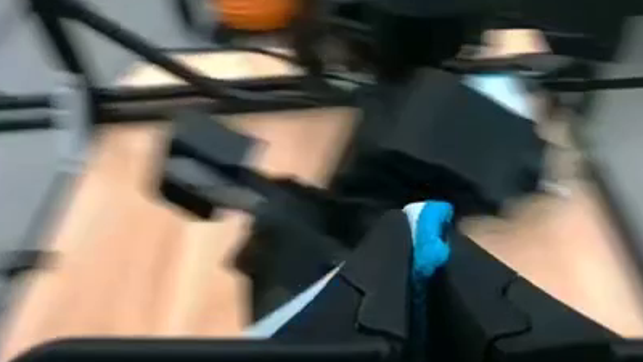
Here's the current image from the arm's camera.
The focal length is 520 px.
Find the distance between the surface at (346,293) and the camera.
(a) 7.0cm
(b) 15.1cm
a
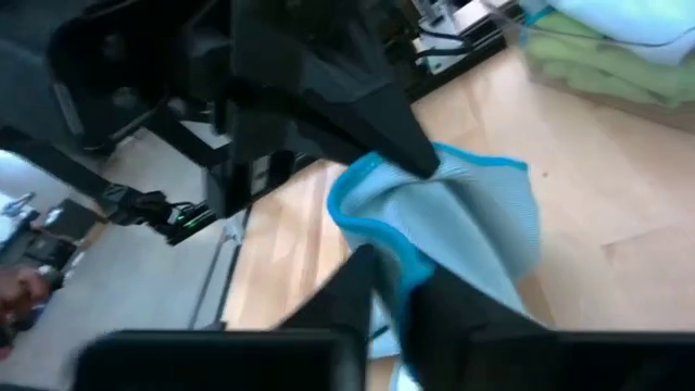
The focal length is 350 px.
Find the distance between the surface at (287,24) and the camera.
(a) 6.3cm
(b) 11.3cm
b
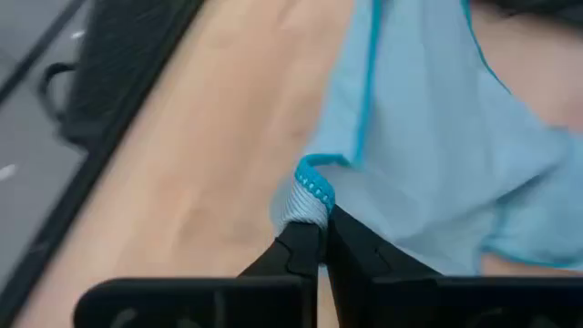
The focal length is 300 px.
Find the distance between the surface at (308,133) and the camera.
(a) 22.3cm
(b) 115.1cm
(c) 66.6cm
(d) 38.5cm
d
